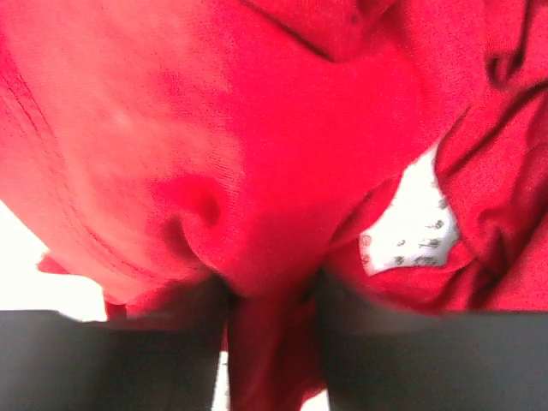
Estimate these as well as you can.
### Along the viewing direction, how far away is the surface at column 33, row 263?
Roughly 18cm

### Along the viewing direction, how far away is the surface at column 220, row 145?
Roughly 9cm

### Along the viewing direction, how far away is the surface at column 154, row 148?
Roughly 10cm

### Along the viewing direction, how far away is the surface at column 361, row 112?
Roughly 9cm

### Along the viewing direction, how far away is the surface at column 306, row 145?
Roughly 9cm

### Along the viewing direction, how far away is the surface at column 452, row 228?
Roughly 16cm

